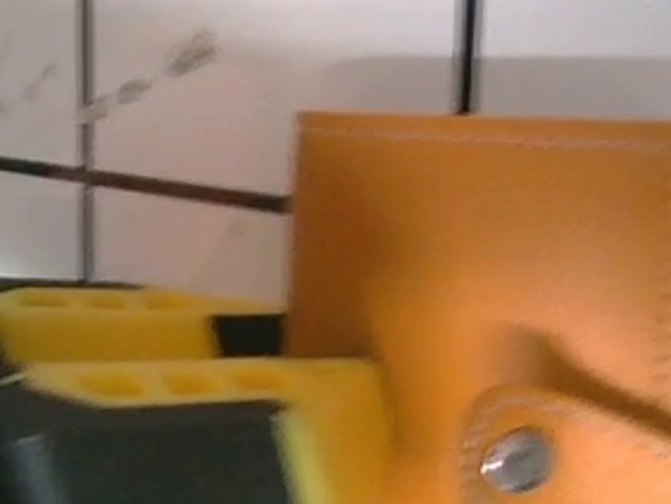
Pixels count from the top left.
Prompt: Tell me the distance from the camera to the surface at (315, 481).
Response: 13.4 cm

Prompt: Tell me the distance from the camera to the surface at (389, 374).
Response: 16.4 cm

Prompt: Tell me the distance from the camera to the surface at (372, 486).
Response: 15.8 cm

Prompt: Tell me the distance from the camera to the surface at (591, 493).
Response: 14.3 cm

Prompt: Tell me the distance from the camera to the surface at (1, 10).
Response: 23.5 cm

